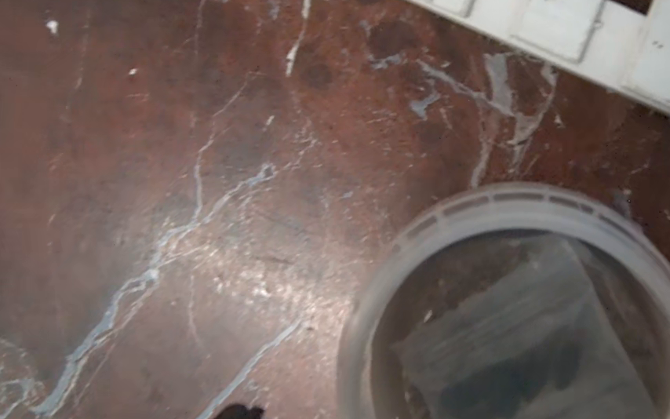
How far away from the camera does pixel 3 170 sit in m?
0.200

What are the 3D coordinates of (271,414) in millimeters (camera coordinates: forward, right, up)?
(186, -16, -58)

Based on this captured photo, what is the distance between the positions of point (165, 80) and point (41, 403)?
0.342ft

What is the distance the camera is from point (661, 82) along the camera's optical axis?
116 millimetres

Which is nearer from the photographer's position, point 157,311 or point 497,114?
point 497,114

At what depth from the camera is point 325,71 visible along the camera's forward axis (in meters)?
0.163

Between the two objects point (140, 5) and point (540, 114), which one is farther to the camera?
point (140, 5)

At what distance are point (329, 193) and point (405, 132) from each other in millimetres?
29

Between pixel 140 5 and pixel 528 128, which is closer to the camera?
pixel 528 128

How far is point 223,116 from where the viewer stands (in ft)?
0.573

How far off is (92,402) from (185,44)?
109mm

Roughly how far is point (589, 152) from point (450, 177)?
4.2cm

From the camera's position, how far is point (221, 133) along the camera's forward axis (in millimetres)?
176

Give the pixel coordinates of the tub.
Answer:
(520,386)

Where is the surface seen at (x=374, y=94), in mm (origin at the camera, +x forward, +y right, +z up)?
(159, 12, 32)

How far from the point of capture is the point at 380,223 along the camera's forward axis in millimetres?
165

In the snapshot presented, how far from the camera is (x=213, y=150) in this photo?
0.178 m

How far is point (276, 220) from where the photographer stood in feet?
0.575
